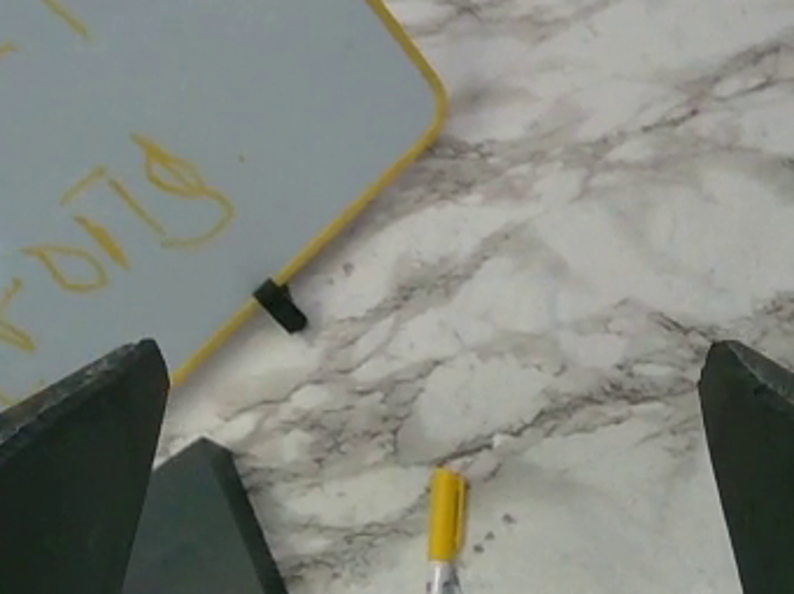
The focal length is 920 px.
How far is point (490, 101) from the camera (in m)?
0.527
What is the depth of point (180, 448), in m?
0.483
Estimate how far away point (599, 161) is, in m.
0.485
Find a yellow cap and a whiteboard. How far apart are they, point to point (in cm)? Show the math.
Yellow cap: at (450, 488), depth ≈ 41.8 cm
Whiteboard: at (57, 75), depth ≈ 40.2 cm
Difference in the image plane ≈ 25.5 cm
Depth difference = 41.8 − 40.2 = 1.6 cm
Distance = √(difference in the image plane² + depth difference²) = √(25.5² + 1.6²) = 25.6 cm
